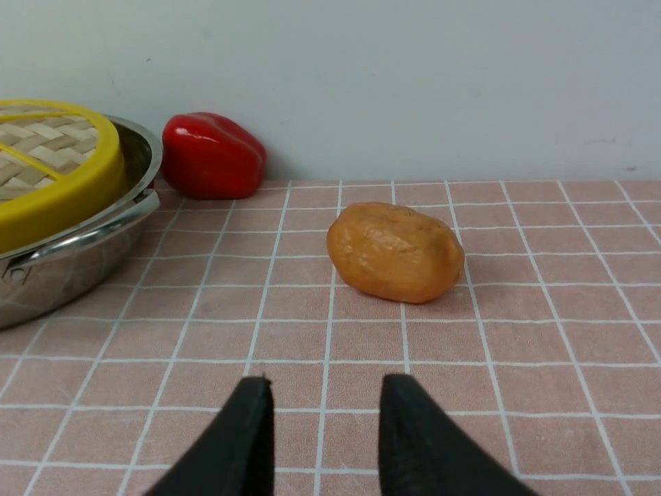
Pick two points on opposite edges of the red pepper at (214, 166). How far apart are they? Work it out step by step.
Actual size: about 7.0 cm
Opposite edges: (214, 114), (214, 199)
Apparent size = 199 - 114 = 85 px
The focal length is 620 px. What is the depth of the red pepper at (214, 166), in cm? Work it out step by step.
Distance from the camera = focal length * actual size / apparent size = 620 * 7.0 / 85 = 51.1 cm
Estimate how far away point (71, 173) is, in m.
0.392
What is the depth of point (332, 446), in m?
0.302
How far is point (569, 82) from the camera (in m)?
0.492
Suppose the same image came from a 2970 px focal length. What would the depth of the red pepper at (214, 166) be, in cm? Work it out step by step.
Distance from the camera = focal length * actual size / apparent size = 2970 * 7.0 / 85 = 244.6 cm
